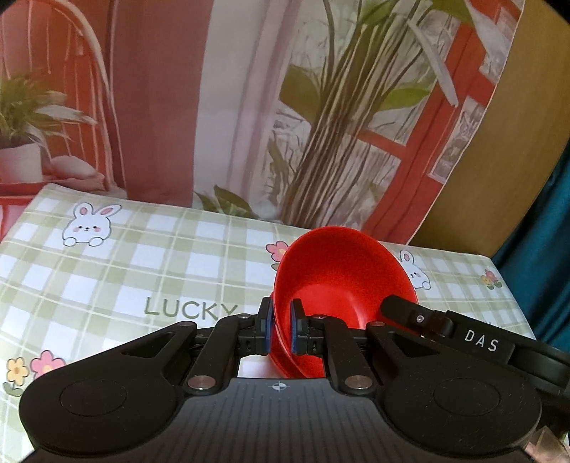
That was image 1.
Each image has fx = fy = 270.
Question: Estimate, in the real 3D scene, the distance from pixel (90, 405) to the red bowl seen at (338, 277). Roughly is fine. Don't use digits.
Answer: nineteen centimetres

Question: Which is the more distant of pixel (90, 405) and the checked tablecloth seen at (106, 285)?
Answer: the checked tablecloth seen at (106, 285)

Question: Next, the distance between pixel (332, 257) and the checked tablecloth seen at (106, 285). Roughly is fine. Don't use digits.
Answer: twenty-three centimetres

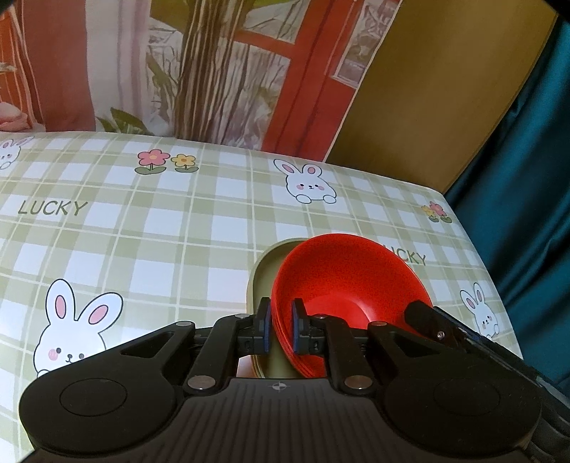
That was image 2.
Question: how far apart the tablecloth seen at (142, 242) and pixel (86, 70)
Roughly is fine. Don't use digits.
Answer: twenty-nine centimetres

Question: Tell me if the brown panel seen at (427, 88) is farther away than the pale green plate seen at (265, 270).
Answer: yep

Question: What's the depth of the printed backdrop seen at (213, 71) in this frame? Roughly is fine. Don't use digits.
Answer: thirty centimetres

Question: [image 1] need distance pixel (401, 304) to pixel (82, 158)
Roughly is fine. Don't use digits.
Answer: forty-four centimetres

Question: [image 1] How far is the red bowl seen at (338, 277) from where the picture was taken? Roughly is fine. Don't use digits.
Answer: twenty centimetres

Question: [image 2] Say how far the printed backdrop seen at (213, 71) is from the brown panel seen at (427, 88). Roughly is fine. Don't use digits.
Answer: thirty-five centimetres

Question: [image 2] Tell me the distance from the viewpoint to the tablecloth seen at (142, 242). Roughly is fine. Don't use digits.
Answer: twenty-three centimetres

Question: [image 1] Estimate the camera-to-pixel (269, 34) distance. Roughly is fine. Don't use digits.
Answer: twenty-two centimetres

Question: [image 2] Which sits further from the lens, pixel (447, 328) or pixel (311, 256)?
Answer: pixel (311, 256)

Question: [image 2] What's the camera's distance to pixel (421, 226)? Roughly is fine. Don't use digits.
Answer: thirty-eight centimetres

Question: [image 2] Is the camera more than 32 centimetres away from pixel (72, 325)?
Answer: nope

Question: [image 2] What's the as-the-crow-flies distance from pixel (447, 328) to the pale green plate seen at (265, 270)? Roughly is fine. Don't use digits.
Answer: fourteen centimetres

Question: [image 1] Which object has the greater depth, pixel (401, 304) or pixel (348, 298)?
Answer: pixel (348, 298)

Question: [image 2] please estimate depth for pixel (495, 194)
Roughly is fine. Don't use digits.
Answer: forty centimetres

